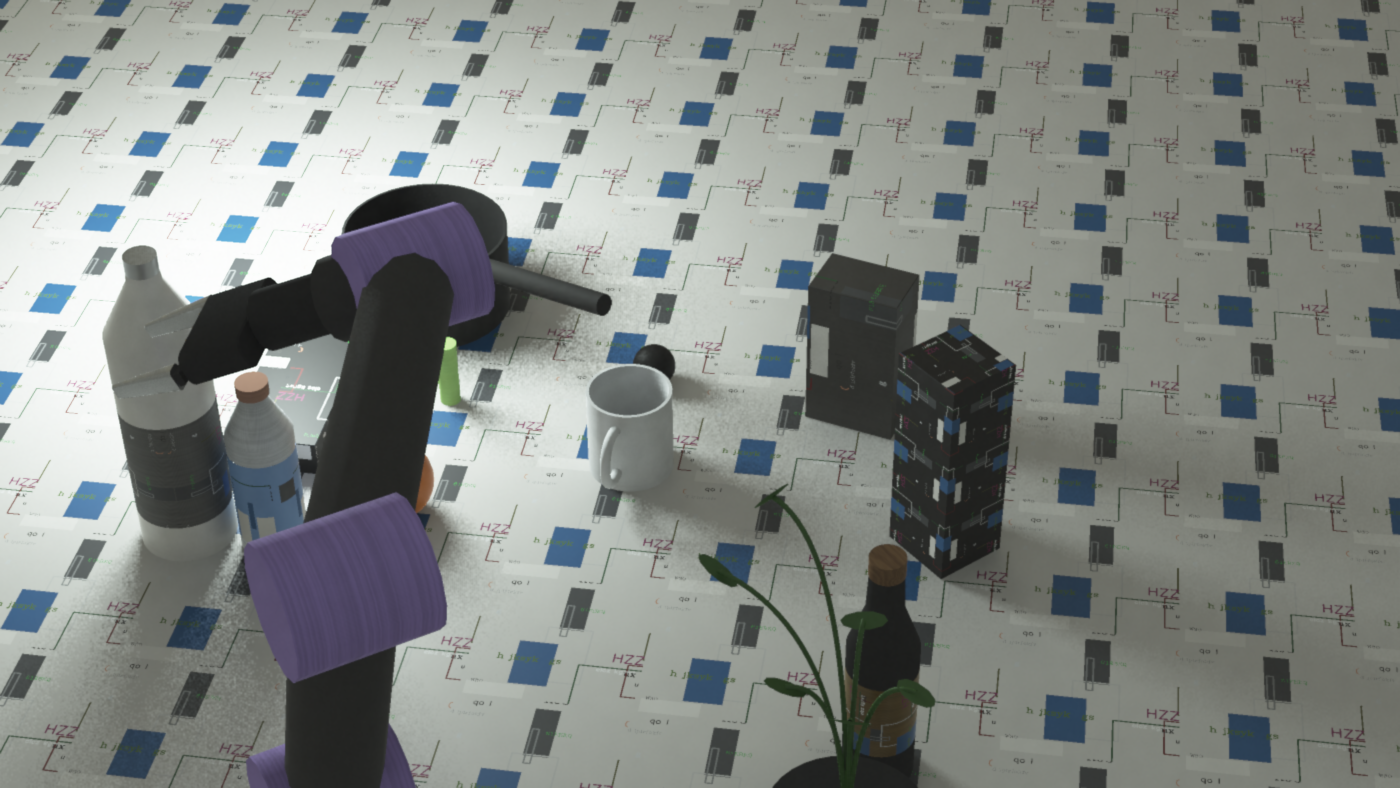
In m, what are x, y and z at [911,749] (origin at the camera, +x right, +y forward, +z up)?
(0.173, 1.964, -0.291)

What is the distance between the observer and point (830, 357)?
7.551 ft

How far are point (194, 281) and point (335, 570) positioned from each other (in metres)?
1.183

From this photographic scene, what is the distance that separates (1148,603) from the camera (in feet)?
7.040

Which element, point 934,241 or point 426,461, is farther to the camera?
point 934,241

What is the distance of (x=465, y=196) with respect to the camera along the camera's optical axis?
2519 millimetres

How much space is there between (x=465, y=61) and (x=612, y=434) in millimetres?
846

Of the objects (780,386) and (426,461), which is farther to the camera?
(780,386)

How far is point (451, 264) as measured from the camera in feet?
5.908

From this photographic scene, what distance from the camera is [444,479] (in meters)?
2.290

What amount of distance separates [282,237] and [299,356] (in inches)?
10.68

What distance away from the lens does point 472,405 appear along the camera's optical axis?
2.379 metres

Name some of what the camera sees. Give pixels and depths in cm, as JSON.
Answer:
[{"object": "cylinder", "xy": [449, 375], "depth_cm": 235.6}, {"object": "bottle", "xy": [262, 461], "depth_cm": 213.1}]

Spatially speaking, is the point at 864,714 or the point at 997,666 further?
the point at 997,666

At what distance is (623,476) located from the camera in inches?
89.08

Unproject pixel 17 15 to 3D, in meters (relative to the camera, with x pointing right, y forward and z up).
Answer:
(-0.855, 3.009, 0.474)

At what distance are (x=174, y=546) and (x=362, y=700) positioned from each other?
0.706 meters

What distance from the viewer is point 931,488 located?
2127 millimetres
